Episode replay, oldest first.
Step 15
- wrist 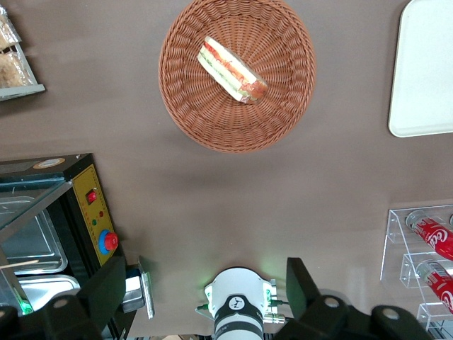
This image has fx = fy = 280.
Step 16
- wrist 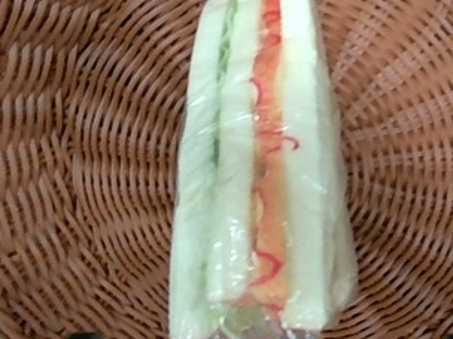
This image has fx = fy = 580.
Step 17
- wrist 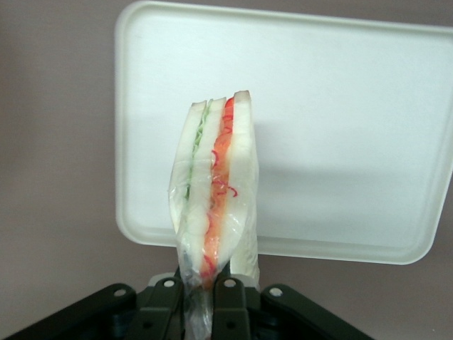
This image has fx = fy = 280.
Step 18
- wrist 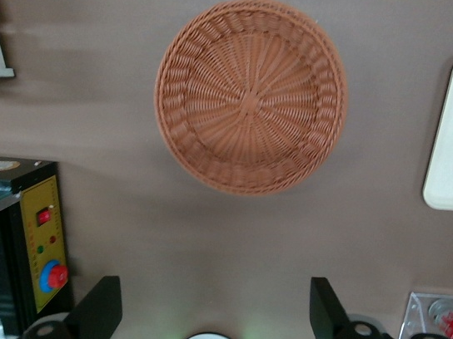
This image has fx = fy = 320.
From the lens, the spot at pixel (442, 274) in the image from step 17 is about 35 cm away.
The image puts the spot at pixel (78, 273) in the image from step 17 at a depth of 36 cm.
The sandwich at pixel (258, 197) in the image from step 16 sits 18 cm from the camera.
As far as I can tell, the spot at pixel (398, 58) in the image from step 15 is 54 cm from the camera.
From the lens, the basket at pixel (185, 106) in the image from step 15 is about 57 cm away.
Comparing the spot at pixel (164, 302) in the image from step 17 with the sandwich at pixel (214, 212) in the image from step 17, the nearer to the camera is the spot at pixel (164, 302) in the image from step 17.
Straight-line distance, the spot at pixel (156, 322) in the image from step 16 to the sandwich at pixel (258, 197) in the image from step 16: 15 cm.
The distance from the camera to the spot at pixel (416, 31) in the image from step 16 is 25 cm.
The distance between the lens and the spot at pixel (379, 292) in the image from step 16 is 29 cm.
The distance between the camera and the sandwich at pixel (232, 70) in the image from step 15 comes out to 46 cm.
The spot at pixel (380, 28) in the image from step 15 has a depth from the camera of 52 cm.
